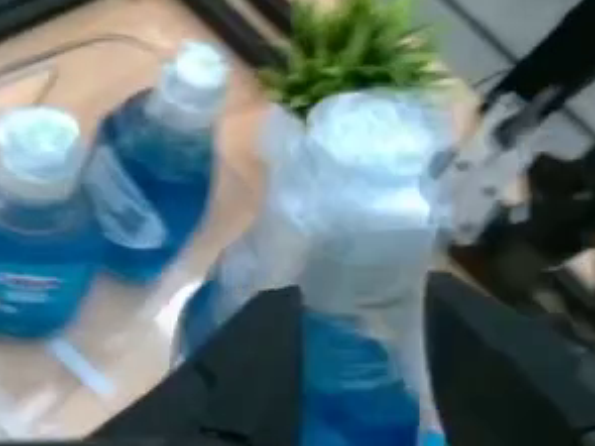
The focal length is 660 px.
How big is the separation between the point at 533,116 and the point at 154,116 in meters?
0.417

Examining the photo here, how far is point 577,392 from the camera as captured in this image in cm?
6.7

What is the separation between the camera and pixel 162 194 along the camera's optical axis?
31.6cm

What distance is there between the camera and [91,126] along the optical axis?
0.430 meters

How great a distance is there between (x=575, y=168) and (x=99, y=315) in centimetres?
30.7

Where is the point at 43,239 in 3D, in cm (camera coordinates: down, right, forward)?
(0.6, -10.2, 26.3)

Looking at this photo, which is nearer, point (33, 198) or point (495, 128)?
point (33, 198)

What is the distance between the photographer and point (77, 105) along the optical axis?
431 millimetres

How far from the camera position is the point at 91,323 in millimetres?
371

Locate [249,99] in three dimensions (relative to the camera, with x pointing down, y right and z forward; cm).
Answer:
(-9.5, -3.7, 49.7)

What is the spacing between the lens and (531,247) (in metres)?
0.463

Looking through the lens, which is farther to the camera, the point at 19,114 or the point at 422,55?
the point at 422,55

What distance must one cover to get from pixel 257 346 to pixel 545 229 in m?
0.404

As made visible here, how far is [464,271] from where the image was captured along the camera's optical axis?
19.99 inches

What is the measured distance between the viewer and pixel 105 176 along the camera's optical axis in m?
0.329

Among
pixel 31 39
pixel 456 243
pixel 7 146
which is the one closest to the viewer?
pixel 7 146

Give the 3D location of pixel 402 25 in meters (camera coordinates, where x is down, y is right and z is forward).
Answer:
(-0.118, 0.062, 0.382)

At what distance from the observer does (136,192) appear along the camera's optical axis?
0.321m

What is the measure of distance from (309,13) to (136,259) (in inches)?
7.12

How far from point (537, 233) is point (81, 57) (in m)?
0.340

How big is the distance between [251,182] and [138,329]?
0.441 ft

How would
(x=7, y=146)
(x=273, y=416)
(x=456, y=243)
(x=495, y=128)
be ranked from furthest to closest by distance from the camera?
(x=495, y=128) → (x=456, y=243) → (x=7, y=146) → (x=273, y=416)

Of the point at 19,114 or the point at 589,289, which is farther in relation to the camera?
the point at 589,289
